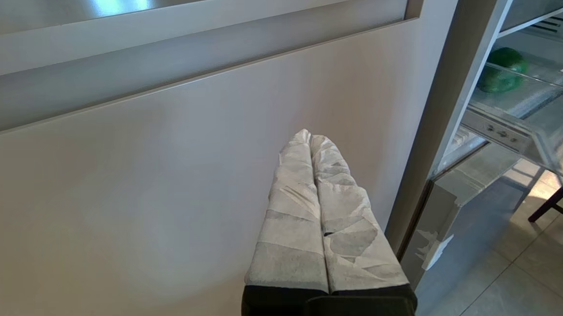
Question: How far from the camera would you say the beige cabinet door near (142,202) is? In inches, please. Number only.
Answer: 10.0

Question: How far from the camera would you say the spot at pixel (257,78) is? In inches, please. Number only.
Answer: 10.1

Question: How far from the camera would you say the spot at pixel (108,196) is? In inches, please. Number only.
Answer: 9.2

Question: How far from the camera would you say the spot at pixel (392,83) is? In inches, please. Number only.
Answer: 14.6

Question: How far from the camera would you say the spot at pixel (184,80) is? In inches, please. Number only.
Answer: 8.8

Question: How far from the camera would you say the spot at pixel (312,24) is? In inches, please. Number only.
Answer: 10.5

